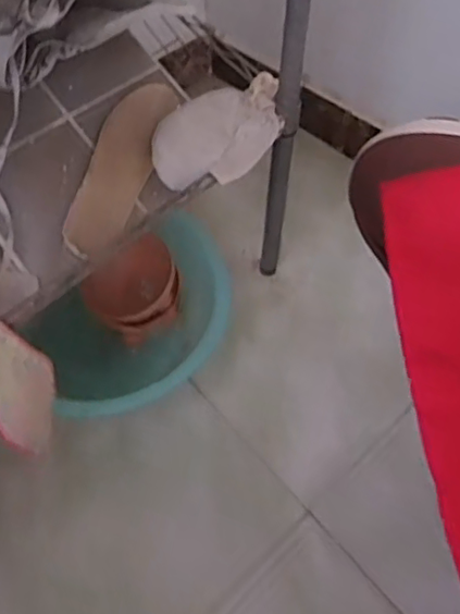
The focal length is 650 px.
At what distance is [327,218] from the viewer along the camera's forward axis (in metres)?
1.071

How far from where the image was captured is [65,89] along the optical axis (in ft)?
2.369

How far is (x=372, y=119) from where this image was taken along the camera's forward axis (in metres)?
1.062

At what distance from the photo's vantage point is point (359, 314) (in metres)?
0.980

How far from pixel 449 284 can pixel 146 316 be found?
46.0 centimetres

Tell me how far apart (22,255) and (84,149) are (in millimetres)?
147

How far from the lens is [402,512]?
84.9 centimetres

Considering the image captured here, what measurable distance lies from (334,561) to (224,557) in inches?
4.74

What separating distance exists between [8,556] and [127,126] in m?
0.512

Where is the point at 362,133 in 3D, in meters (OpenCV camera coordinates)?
(0.227, -0.300, 1.109)

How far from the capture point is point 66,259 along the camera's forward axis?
65.9 cm

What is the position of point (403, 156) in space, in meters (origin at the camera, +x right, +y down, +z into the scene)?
(0.155, -0.138, 0.590)

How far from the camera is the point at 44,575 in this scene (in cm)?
82.2

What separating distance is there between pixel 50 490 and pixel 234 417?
0.243 m

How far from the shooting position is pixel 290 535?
33.27 inches

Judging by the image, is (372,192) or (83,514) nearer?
(372,192)

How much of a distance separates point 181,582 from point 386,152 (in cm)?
52.7

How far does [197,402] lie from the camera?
0.916 metres

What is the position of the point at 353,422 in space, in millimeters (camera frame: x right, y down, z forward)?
(149, 130, 898)

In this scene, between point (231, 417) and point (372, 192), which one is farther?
point (231, 417)
